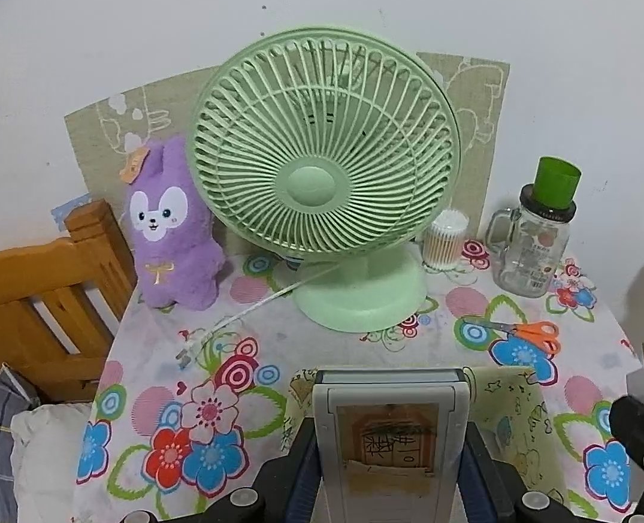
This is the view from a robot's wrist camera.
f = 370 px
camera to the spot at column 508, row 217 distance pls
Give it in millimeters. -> Around 423 mm
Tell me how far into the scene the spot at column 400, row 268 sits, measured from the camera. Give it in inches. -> Around 18.6 in
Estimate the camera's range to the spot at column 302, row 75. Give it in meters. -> Around 0.222 m
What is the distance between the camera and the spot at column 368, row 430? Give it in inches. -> Around 3.7 in
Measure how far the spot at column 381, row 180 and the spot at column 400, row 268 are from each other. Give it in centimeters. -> Around 23.3 cm
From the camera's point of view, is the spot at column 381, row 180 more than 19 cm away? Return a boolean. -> True
